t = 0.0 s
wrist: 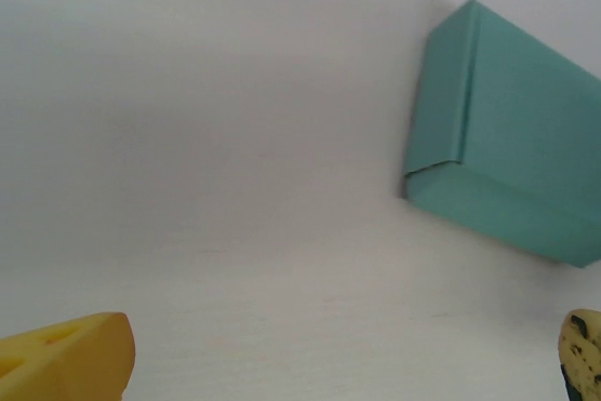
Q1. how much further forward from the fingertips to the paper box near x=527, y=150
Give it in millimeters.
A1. 130 millimeters.

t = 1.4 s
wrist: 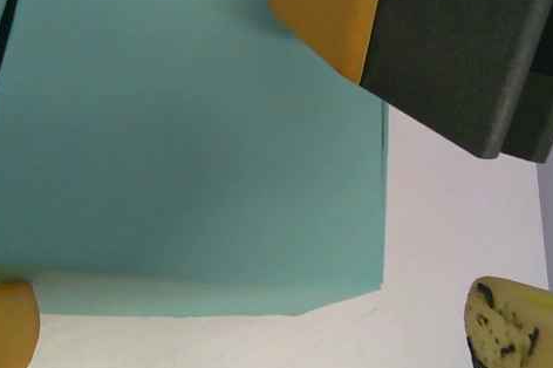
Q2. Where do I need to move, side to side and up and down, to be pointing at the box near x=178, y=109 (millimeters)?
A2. Shift 19 millimeters to the left and 27 millimeters up.

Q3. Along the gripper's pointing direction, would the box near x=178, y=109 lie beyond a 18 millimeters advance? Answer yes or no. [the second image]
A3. yes

